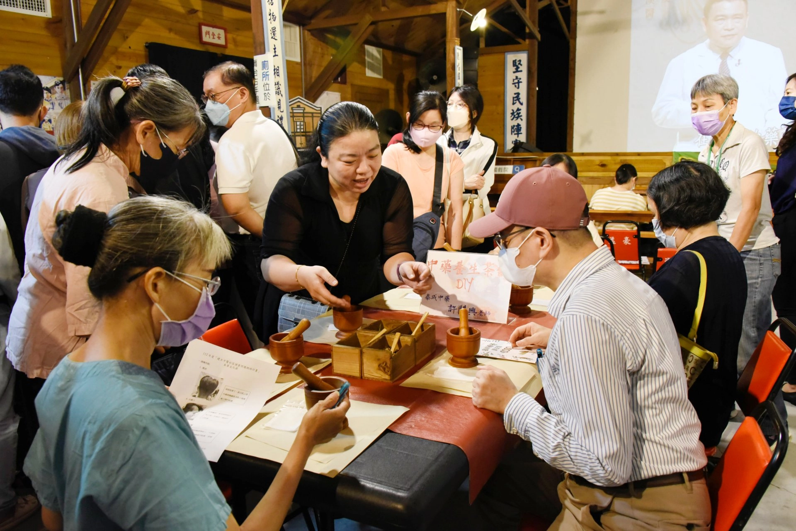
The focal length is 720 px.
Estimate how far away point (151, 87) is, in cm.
189.8
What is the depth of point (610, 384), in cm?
131.1
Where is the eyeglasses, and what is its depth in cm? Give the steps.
Location: (209, 283)
Edge pixels: (128, 278), (220, 285)
Size in the image = √((220 − 128)² + (285 − 278)²) = 92 px
True size ≈ 17.1 cm
Depth = focal length × true size / size in the image = 720 × 17.1 / 92 = 133.8 cm
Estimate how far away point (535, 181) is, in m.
1.503
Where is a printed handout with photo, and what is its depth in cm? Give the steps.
Location: (219, 393)
Edge pixels: (207, 457), (229, 350)
Size in the image = √((229 − 207)² + (457 − 350)²) = 109 px
True size ≈ 23.0 cm
Depth = focal length × true size / size in the image = 720 × 23.0 / 109 = 151.9 cm
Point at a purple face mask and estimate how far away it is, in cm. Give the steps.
Location: (189, 324)
Edge pixels: (156, 345), (212, 297)
Size in the image = √((212 − 156)² + (345 − 297)²) = 74 px
True size ≈ 13.2 cm
Depth = focal length × true size / size in the image = 720 × 13.2 / 74 = 128.4 cm
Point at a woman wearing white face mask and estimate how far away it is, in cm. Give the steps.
Location: (680, 281)
Edge pixels: (683, 161), (716, 443)
Size in the image = √((716 − 683)² + (443 − 161)²) = 284 px
True size ≈ 73.7 cm
Depth = focal length × true size / size in the image = 720 × 73.7 / 284 = 186.8 cm
